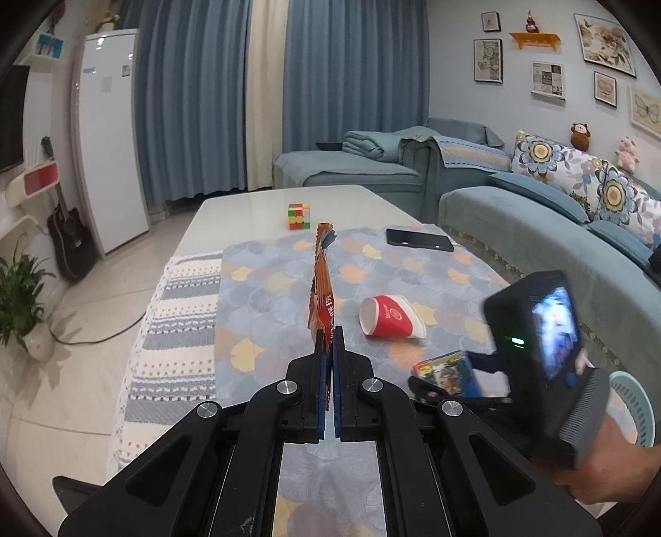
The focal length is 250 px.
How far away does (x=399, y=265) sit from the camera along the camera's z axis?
49.2 cm

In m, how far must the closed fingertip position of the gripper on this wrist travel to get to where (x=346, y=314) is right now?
0.243

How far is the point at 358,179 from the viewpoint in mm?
1220

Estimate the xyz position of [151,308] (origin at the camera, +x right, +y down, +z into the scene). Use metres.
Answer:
(-0.318, 0.062, 0.367)

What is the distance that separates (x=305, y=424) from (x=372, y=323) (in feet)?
0.826

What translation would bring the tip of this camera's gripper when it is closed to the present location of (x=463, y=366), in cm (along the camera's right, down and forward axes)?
(13.3, 5.8, 8.7)

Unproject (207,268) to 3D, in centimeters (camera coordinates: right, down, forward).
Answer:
(-25.4, -1.1, 47.9)

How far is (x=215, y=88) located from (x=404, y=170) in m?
1.625

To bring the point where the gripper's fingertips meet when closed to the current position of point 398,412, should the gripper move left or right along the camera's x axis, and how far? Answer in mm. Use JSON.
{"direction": "right", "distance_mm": 21}

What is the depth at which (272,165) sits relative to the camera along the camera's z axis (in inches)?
79.10

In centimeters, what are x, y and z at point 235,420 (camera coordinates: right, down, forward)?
(-3.1, 4.8, 6.9)

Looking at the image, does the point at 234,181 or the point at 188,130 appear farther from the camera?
the point at 234,181

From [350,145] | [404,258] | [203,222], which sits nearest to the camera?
[404,258]

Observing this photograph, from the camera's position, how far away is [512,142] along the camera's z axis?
4.584 ft

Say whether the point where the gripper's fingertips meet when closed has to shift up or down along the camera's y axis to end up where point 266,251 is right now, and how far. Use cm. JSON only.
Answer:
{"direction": "up", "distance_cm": 8.1}

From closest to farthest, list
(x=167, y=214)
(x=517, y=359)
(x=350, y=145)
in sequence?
(x=517, y=359), (x=350, y=145), (x=167, y=214)

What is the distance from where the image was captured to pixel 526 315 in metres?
0.099

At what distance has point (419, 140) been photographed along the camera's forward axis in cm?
125.3

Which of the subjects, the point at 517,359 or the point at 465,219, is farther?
the point at 465,219

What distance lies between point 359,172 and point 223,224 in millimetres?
805

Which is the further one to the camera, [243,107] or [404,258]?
[243,107]

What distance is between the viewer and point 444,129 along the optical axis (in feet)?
6.174

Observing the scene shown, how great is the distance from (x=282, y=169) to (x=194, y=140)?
2.948 ft

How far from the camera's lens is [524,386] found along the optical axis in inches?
3.86

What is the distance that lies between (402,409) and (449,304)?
0.371 m

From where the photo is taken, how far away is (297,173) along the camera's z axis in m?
1.256

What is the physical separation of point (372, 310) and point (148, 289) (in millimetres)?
1234
